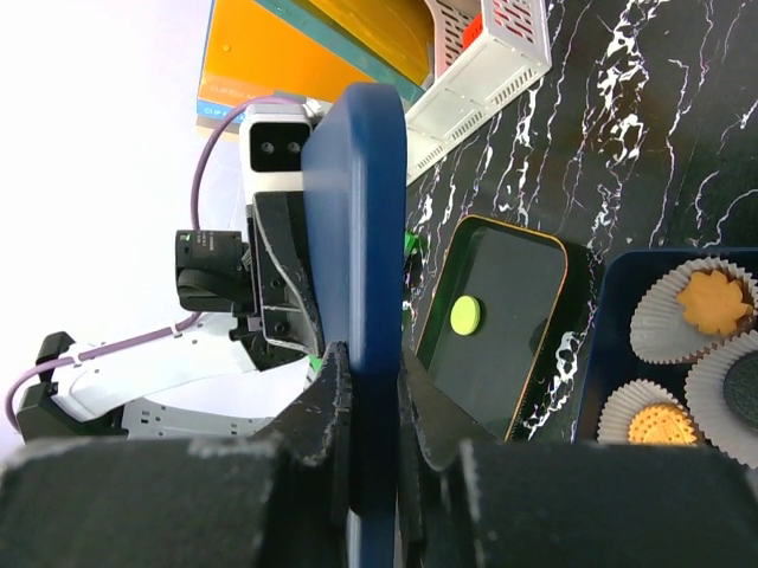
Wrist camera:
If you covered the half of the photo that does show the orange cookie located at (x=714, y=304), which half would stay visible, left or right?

Left.

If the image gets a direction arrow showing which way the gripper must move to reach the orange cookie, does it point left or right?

Right.

